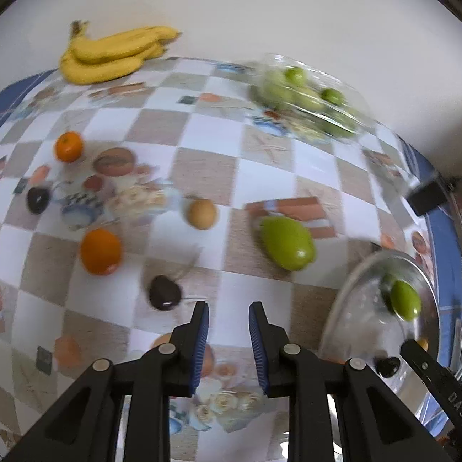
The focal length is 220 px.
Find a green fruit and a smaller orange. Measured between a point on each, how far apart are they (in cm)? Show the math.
Green fruit: at (288, 242), depth ~ 16.9 cm
Smaller orange: at (69, 146), depth ~ 16.9 cm
Gap across the image ~ 24.1 cm
Depth gap = 16.9 - 16.9 = 0.0 cm
Total distance = sqrt(gap across the image**2 + depth gap**2) = sqrt(24.1**2 + 0.0**2) = 24.1 cm
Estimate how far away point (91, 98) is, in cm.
22.2
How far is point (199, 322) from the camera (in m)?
0.10
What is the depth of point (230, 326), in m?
0.17
